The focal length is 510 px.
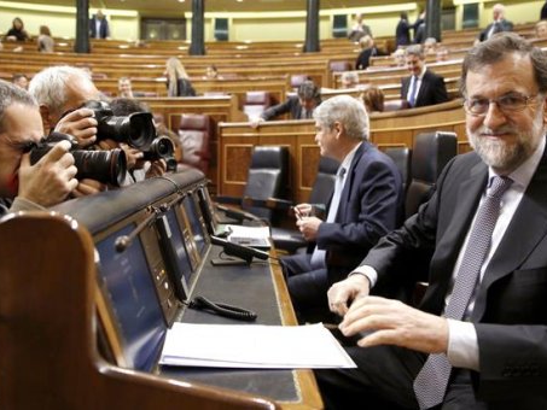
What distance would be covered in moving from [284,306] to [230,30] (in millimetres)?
15085

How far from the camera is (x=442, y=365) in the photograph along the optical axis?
103 centimetres

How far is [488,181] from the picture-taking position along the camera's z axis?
1101 mm

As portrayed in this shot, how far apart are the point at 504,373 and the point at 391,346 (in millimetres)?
510

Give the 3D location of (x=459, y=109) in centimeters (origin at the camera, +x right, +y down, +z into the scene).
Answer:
(89, -46, 243)

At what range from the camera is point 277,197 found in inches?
144

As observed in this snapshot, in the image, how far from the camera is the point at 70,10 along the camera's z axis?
14.5 metres

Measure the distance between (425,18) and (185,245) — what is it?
8.76 metres

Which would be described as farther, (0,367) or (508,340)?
(508,340)

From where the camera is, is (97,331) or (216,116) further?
(216,116)

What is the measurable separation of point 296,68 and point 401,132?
16.7 feet

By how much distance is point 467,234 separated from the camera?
1.09 metres

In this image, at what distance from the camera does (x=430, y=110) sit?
2.68 m

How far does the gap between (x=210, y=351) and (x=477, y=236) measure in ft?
1.94

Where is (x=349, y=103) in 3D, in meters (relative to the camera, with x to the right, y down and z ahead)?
(0.31, -0.42, 2.08)

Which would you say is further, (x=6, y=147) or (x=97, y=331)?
(x=6, y=147)

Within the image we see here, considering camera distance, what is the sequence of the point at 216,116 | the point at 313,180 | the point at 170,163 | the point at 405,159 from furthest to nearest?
1. the point at 216,116
2. the point at 313,180
3. the point at 405,159
4. the point at 170,163

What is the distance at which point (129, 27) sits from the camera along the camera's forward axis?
49.3ft

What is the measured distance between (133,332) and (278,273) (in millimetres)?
661

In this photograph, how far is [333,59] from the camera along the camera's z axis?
25.4ft

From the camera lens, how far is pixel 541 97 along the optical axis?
100cm

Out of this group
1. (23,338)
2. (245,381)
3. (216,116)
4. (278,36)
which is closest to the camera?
(23,338)

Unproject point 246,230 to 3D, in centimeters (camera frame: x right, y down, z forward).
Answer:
(-10, 10, 198)
